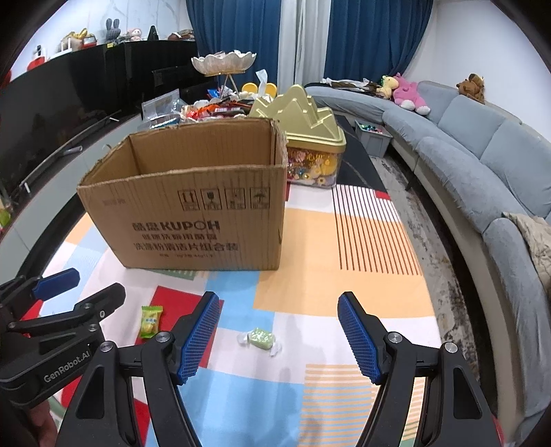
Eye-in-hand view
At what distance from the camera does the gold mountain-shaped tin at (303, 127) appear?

Somewhere near 33.9 cm.

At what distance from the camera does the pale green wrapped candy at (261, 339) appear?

Somewhere near 20.0 cm.

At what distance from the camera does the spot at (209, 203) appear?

Somewhere near 18.0 cm.

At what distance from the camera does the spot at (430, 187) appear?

Somewhere near 90.5 cm.

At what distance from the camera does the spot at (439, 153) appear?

Somewhere near 75.6 cm.

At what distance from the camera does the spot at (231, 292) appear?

Somewhere near 24.8 cm.

